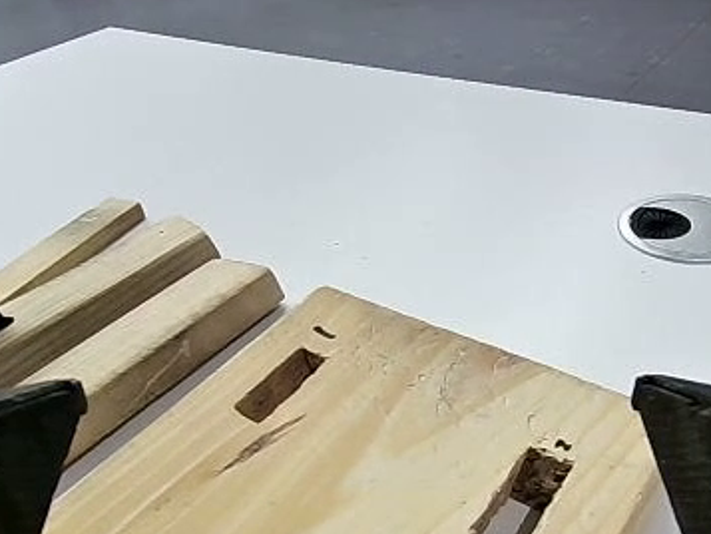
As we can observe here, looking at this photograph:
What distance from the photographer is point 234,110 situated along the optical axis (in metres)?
0.509

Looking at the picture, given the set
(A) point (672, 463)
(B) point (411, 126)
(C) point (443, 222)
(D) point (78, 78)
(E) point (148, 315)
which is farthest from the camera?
(D) point (78, 78)

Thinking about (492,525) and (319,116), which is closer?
(492,525)

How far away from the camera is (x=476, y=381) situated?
0.644 feet

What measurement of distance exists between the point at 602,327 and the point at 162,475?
7.07 inches

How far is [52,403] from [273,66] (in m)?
0.537

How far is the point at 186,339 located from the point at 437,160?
211mm

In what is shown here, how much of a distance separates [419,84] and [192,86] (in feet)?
0.676

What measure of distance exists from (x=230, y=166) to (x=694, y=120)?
29.1cm

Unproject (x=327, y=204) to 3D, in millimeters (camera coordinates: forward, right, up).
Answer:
(366, -16, 36)

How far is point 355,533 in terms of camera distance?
15.3 cm

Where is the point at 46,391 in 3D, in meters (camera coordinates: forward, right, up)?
(0.083, -0.044, -0.017)

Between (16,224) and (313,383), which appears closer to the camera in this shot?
(313,383)

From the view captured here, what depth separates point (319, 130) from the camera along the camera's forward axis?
0.453 metres

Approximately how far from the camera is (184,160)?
0.442 meters

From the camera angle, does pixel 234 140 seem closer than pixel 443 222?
No

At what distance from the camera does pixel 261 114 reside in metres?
0.493

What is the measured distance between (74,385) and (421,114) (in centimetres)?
39.5

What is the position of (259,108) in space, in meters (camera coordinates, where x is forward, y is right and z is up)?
(0.504, -0.076, 0.123)

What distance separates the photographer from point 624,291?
26.7 cm

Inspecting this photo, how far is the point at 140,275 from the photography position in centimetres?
28.7

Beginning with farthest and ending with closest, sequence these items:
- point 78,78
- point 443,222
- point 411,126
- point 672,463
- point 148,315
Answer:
1. point 78,78
2. point 411,126
3. point 443,222
4. point 148,315
5. point 672,463

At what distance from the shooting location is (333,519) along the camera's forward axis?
6.20 inches
